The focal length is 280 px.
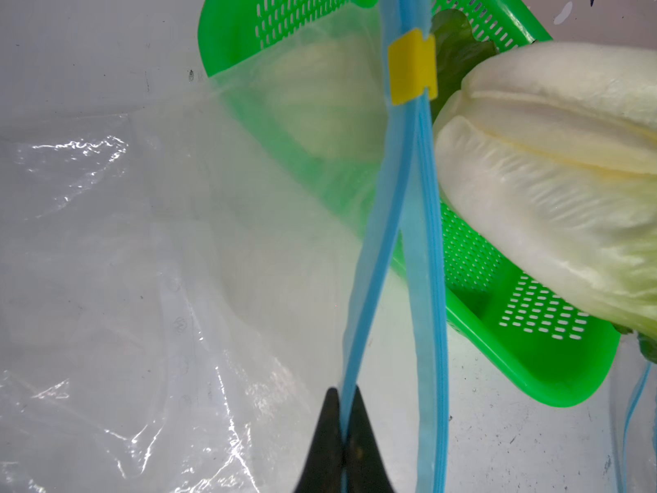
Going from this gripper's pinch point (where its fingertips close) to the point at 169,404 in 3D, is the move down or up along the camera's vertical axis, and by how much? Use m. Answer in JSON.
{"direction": "down", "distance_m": 0.061}

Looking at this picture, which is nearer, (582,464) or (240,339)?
(240,339)

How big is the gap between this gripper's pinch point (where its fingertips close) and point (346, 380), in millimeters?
11

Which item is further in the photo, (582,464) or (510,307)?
(582,464)

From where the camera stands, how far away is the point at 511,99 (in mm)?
143

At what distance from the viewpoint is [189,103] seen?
25.0cm

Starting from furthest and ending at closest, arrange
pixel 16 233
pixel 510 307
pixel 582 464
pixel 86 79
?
pixel 582 464 → pixel 510 307 → pixel 86 79 → pixel 16 233

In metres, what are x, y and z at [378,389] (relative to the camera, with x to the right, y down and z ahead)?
(0.047, 0.124, 0.257)

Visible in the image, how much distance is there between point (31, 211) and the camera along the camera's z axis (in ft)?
0.684

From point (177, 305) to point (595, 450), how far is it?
18.76 inches

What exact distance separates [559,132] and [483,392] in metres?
0.255

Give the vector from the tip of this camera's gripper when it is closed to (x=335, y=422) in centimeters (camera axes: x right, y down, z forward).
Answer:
(-0.2, -0.4, -2.0)

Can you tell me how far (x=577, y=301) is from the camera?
142mm

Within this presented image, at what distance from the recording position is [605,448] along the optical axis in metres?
0.319

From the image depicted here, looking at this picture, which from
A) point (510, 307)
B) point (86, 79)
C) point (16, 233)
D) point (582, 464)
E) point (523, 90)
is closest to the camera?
point (523, 90)

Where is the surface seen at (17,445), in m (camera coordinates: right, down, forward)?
(-0.201, 0.120, 0.189)

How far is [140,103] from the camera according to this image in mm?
239

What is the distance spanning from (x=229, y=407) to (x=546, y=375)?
24.7 cm

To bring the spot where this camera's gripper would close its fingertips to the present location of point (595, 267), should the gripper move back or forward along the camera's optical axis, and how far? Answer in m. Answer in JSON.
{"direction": "forward", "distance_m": 0.033}

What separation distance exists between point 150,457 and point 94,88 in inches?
10.69

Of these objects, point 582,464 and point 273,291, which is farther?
point 582,464

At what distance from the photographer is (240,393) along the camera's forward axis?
227mm

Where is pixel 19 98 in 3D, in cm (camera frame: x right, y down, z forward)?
(-23.4, -10.5, 21.7)

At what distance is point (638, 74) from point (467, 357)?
0.248 metres

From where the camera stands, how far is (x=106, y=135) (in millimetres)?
228

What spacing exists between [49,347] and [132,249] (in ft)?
0.257

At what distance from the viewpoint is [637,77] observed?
12.0cm
